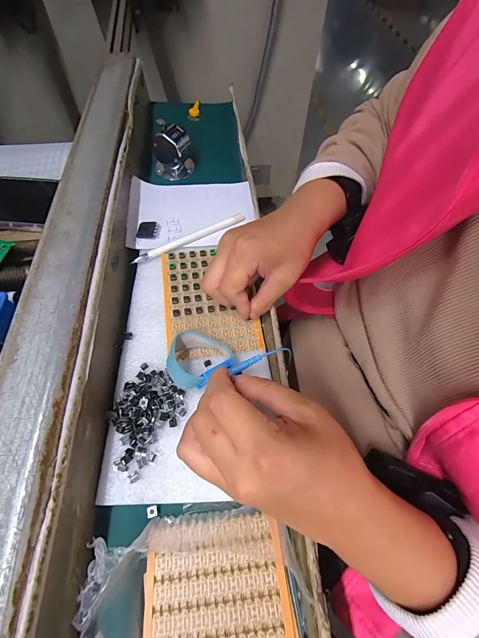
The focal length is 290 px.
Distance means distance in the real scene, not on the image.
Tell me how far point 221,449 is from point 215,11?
1.108 metres

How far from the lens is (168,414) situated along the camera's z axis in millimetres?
226

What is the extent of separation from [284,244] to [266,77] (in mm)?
938

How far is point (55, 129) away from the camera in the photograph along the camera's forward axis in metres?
0.917

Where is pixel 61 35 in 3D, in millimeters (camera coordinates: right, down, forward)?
(-433, -691, 713)

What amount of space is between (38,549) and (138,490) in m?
0.063

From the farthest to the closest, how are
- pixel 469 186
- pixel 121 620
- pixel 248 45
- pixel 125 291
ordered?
pixel 248 45 → pixel 125 291 → pixel 121 620 → pixel 469 186

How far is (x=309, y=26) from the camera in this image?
0.825 meters

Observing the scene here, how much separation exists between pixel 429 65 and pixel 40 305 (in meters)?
0.322

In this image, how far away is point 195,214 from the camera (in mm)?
348

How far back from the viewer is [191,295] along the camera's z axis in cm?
28.5

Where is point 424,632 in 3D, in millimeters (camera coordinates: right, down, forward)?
(95, 161, 151)

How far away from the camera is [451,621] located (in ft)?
0.473

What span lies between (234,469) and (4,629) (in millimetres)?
124

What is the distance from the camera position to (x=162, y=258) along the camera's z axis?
308 millimetres

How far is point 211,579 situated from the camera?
181mm

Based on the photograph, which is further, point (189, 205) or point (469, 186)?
point (189, 205)

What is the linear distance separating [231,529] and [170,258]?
0.241 meters

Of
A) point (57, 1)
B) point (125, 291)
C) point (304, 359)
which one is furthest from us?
point (57, 1)

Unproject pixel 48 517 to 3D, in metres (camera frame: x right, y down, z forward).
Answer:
(-0.103, 0.107, 0.157)

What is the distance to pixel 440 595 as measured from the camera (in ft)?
0.497

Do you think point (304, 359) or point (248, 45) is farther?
point (248, 45)

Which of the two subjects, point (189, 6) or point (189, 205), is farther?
point (189, 6)
